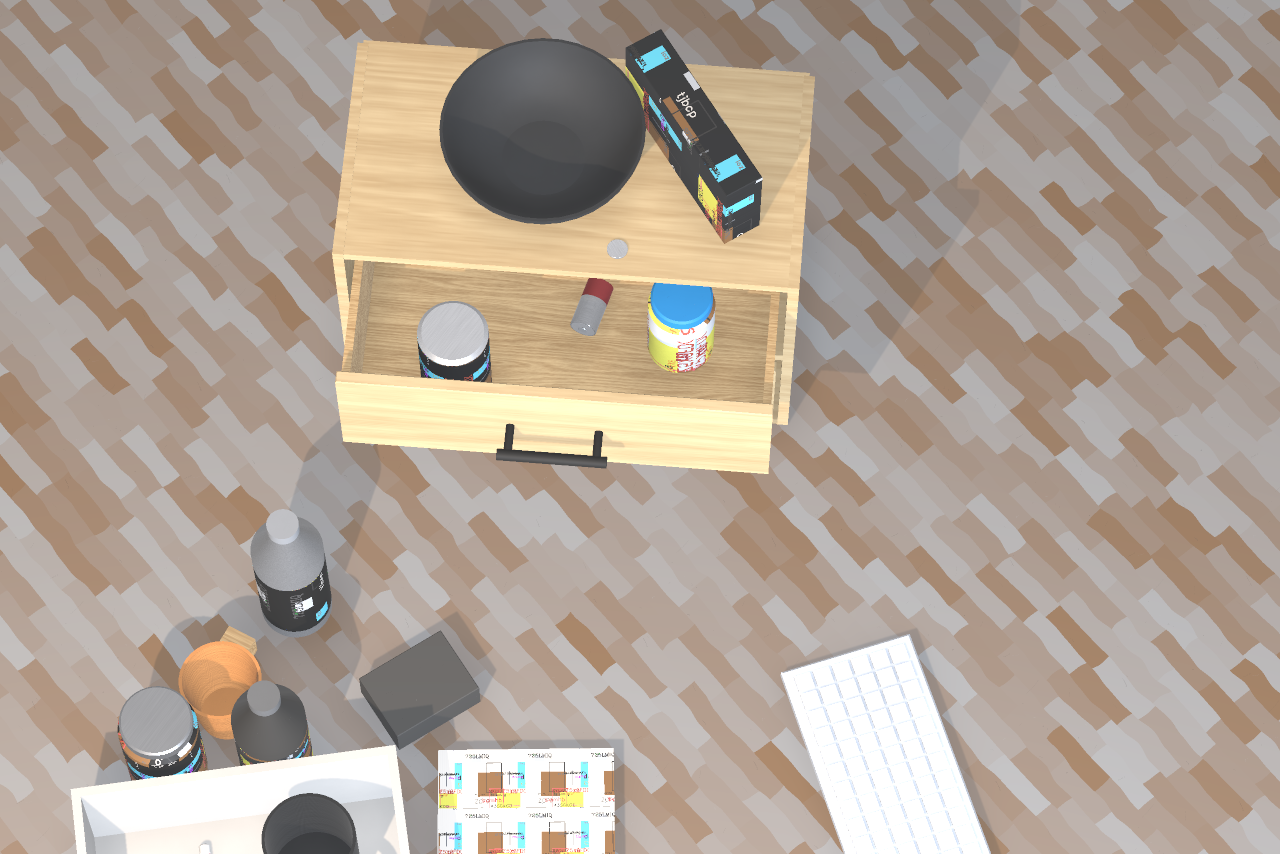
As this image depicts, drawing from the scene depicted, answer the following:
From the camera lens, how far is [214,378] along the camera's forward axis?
4.400 metres

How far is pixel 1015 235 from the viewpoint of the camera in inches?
175.88

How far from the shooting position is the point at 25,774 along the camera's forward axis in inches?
166.64

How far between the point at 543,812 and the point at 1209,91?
1.026m

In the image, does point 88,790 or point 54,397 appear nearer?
point 88,790

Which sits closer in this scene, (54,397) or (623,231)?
(623,231)

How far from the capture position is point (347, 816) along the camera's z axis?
13.458 feet

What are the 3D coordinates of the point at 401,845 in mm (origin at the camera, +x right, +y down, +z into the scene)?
(-218, 382, 4080)

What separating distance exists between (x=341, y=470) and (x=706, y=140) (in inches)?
21.93

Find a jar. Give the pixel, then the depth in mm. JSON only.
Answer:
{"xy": [160, 735], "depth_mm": 4105}

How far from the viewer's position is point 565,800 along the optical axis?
165.49 inches

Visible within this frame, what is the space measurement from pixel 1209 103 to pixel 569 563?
2.685ft

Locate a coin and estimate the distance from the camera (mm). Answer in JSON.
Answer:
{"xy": [617, 249], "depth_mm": 4114}

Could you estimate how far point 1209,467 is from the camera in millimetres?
4366

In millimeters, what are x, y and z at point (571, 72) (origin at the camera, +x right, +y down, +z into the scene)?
(-64, -329, 4154)

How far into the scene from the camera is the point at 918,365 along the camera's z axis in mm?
4409

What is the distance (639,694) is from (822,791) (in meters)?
0.200

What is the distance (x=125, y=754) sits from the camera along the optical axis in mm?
4133
